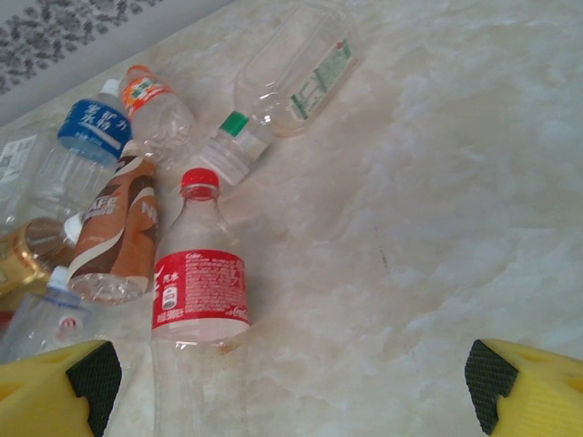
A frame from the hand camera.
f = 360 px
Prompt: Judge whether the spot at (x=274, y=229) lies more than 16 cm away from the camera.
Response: yes

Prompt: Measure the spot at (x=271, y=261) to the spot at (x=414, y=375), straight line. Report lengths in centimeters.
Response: Best guess: 12.5 cm.

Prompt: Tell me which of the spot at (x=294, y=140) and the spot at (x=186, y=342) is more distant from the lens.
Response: It would be the spot at (x=294, y=140).

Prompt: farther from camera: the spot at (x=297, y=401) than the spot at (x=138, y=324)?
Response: no

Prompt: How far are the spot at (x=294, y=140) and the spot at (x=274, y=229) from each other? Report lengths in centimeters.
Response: My estimate is 8.4 cm.

